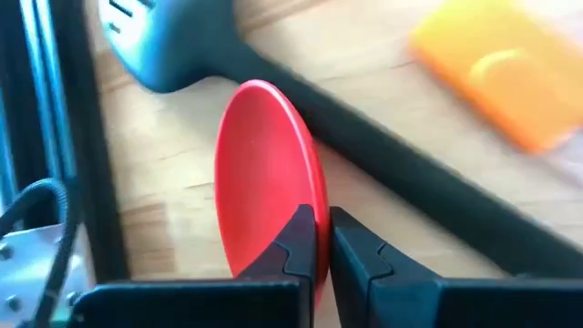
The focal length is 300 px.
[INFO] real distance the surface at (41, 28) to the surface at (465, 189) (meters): 0.228
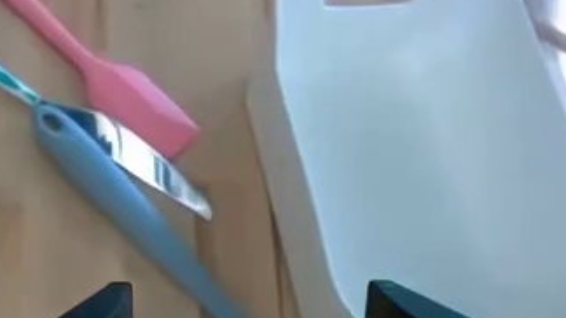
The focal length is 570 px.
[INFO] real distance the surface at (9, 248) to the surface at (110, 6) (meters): 0.154
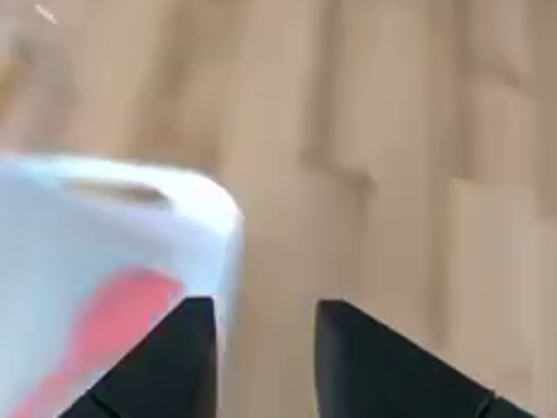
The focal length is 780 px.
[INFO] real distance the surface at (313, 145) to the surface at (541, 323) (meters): 0.158
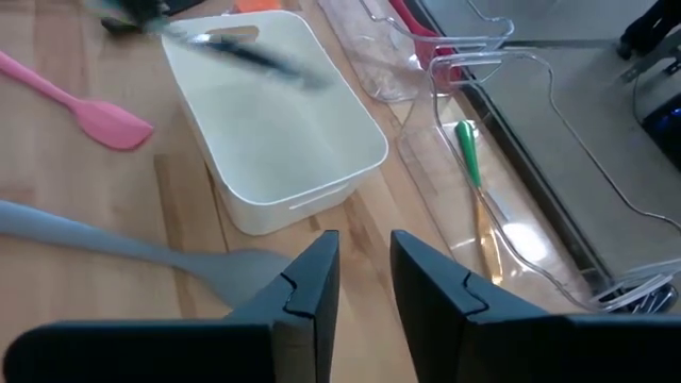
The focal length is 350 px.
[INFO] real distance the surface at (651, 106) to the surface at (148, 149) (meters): 3.081
